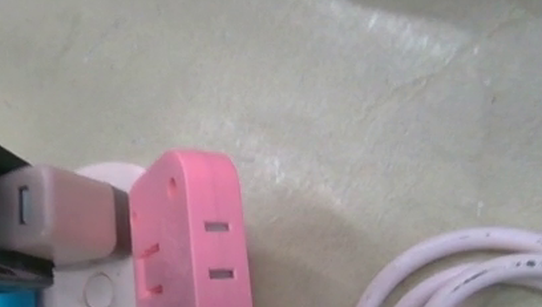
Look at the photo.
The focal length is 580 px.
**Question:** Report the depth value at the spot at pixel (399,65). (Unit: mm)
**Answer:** 214mm

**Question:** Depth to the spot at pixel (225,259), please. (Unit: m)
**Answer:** 0.149m

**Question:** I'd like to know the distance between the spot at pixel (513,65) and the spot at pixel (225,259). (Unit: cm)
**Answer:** 11.6cm

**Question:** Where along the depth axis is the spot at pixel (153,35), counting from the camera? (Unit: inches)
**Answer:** 10.3in

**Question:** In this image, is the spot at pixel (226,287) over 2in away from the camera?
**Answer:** Yep

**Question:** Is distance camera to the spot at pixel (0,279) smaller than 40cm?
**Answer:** Yep

